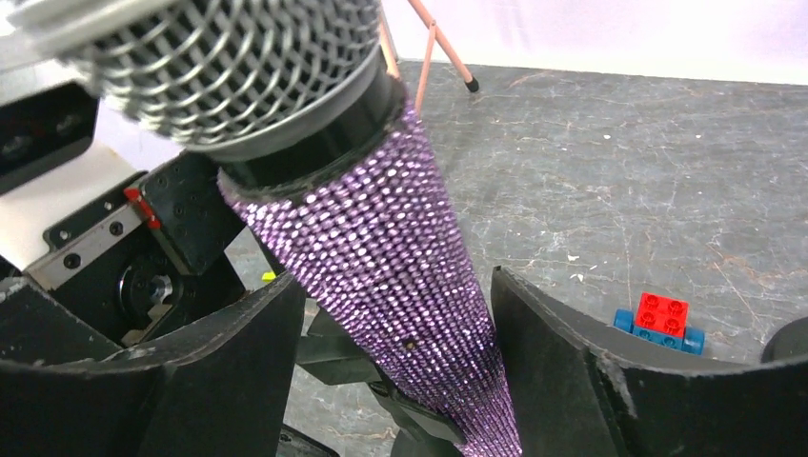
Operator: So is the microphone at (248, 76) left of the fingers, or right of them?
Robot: Left
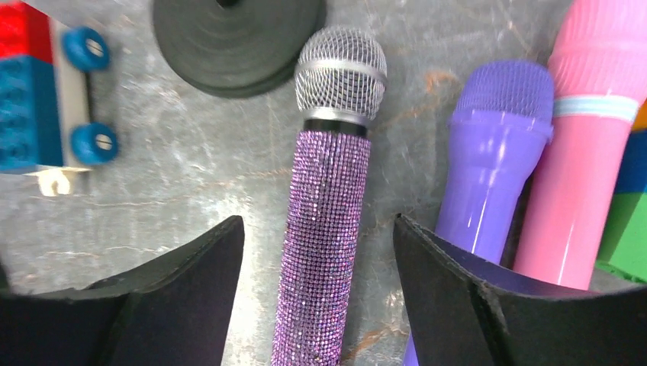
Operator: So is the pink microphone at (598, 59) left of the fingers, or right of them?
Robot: Right
